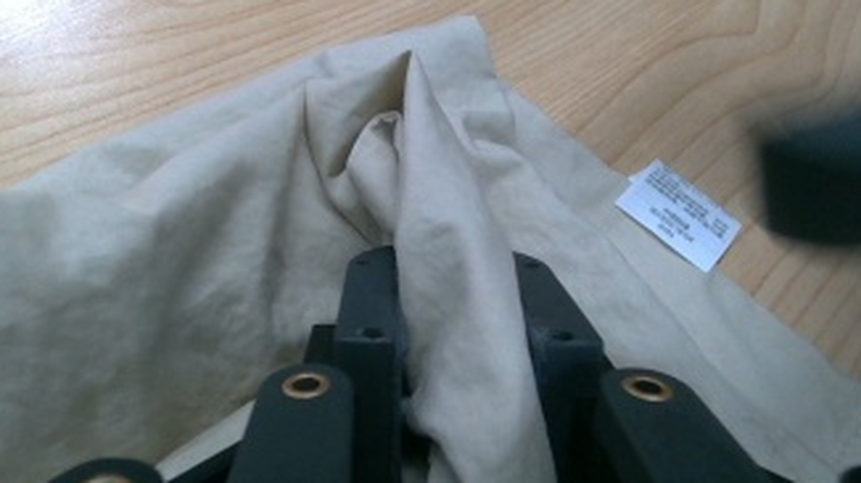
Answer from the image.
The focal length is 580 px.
Estimate the actual length of the label at pixel x=680, y=212. 1.2 inches
distance from the tan cloth at pixel x=104, y=294 to the label at pixel x=680, y=212? 5.1 inches
What's the camera's distance to the tan cloth at pixel x=104, y=294? 3.4 inches
